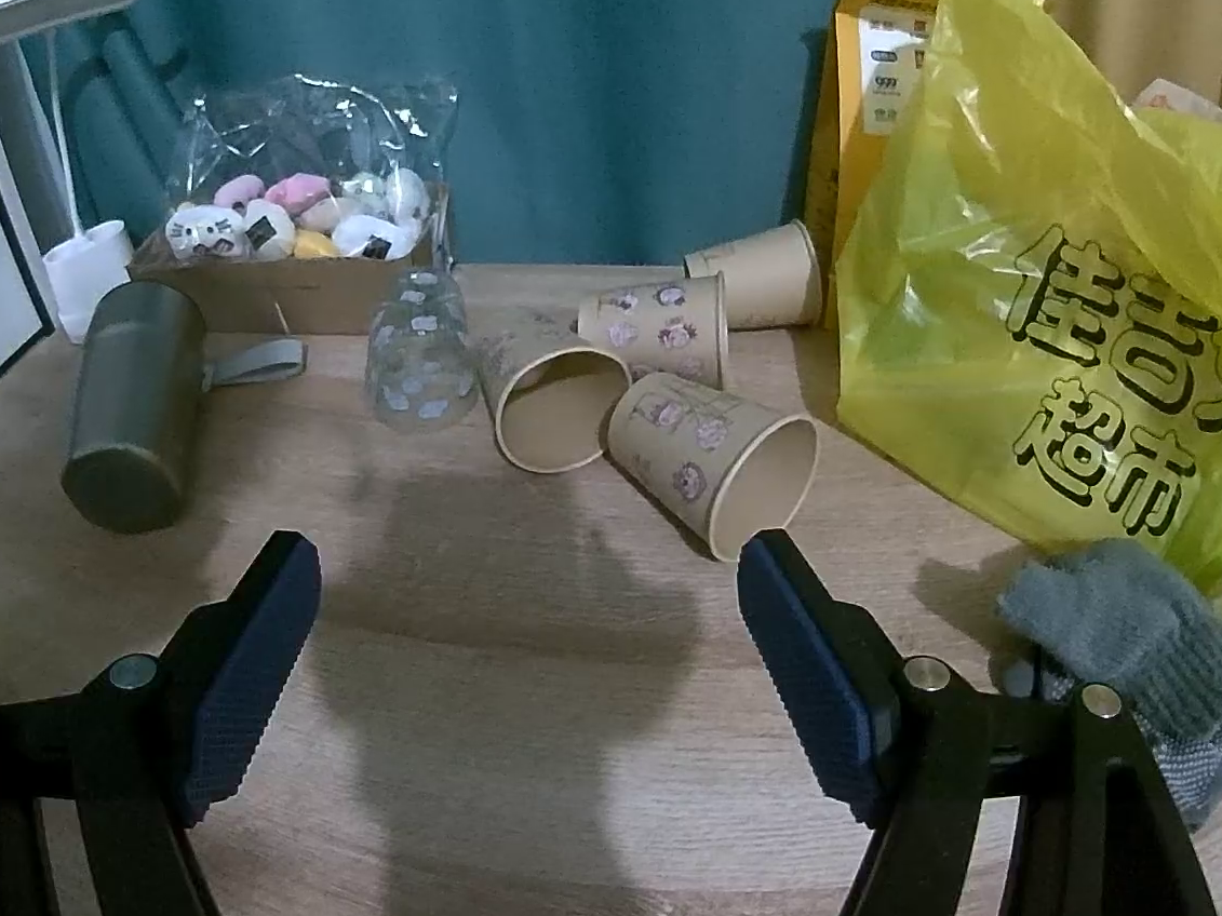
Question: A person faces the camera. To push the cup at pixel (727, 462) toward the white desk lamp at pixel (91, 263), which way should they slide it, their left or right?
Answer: Right

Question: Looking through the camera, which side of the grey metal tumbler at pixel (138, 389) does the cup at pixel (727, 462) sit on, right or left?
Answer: Right

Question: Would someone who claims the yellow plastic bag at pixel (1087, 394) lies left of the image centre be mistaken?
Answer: Yes

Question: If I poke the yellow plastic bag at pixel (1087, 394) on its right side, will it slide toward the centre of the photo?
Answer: Yes

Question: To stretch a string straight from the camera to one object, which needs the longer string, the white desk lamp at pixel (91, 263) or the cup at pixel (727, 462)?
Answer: The white desk lamp

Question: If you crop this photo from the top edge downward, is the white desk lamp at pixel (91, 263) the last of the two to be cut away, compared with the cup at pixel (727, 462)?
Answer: No

